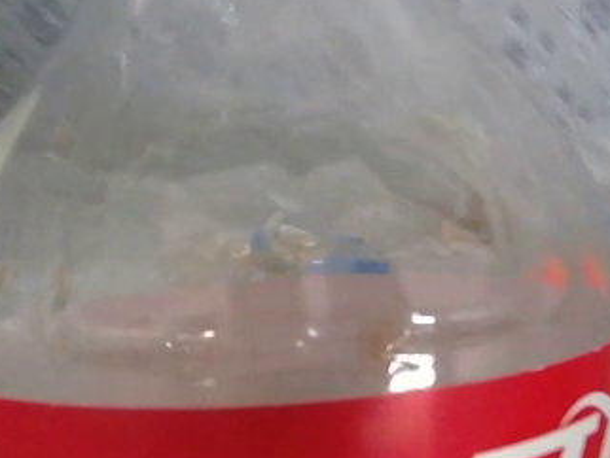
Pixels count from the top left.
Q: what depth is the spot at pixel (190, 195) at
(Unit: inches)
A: 2.5 inches
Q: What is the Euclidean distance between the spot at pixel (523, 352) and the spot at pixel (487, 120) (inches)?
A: 1.0 inches
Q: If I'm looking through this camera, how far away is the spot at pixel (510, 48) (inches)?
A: 22.1 inches
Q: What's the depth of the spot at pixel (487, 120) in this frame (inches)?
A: 2.8 inches
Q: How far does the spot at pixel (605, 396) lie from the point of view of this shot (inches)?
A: 2.4 inches
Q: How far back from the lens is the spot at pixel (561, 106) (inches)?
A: 23.7 inches
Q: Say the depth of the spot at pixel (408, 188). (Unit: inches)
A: 2.5 inches
